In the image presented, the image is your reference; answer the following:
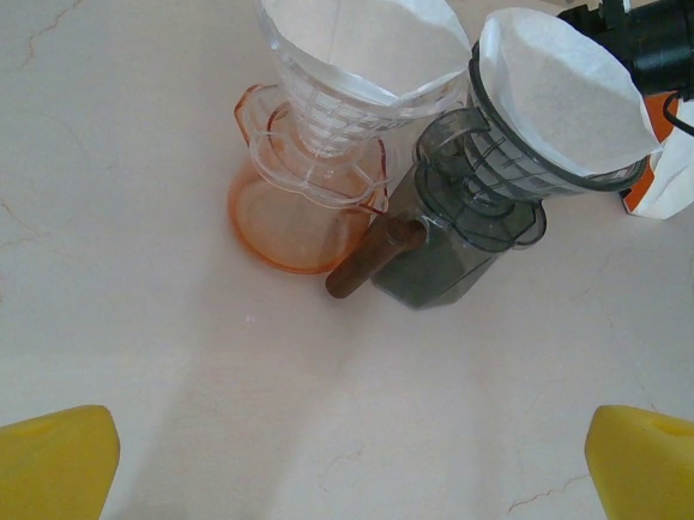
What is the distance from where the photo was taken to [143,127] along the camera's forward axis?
351mm

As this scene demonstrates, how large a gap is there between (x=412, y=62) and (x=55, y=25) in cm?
31.3

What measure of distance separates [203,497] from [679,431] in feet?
0.787

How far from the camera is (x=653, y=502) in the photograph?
7.6cm

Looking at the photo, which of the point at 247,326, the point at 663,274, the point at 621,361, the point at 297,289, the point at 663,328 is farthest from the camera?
the point at 663,274

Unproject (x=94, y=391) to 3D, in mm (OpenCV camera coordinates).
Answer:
(-140, 73, 259)

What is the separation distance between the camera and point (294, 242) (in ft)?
1.119

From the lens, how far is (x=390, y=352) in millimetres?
330

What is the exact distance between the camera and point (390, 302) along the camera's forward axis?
1.145 feet

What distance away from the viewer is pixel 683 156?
458 mm

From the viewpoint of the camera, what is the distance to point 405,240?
273mm

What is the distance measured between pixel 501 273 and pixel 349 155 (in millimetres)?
193

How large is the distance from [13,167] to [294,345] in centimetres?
21.8

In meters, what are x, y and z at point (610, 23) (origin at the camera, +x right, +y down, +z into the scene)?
(0.152, -0.136, 0.267)

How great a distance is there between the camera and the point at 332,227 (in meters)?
0.359

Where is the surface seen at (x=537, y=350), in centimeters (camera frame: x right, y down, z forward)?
(15.1, 7.2, 37.4)

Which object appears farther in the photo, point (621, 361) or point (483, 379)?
point (621, 361)

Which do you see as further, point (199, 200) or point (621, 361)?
point (621, 361)

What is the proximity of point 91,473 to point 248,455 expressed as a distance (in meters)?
0.196

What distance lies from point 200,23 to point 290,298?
280 mm

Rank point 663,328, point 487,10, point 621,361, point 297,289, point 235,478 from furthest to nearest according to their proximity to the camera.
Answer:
point 487,10 → point 663,328 → point 621,361 → point 297,289 → point 235,478

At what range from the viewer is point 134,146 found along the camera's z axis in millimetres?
341

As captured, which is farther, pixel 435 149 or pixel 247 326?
pixel 247 326
